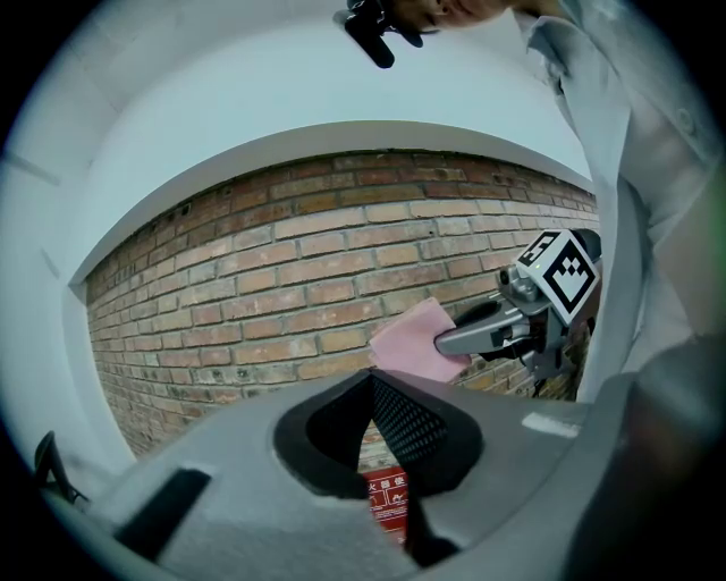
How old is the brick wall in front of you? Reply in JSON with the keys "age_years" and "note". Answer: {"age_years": null, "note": "The wall's age can't be told from the photo."}
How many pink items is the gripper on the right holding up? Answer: Just one that I can see.
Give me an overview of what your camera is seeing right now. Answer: The wide, round view shows a brick wall framed by pale surfaces, with my gripper's dark jaws in the foreground. To the right, another gripper with black-and-white markers on it holds something thin and pink. Part of a person in light clothing is visible at the upper right, and a bit of a red sign with white writing shows between my jaws.
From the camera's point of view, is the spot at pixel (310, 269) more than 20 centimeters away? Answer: Yes
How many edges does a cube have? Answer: A cube has twelve edges.
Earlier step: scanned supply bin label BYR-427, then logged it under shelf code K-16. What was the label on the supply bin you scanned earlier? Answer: The supply bin's label was BYR-427.
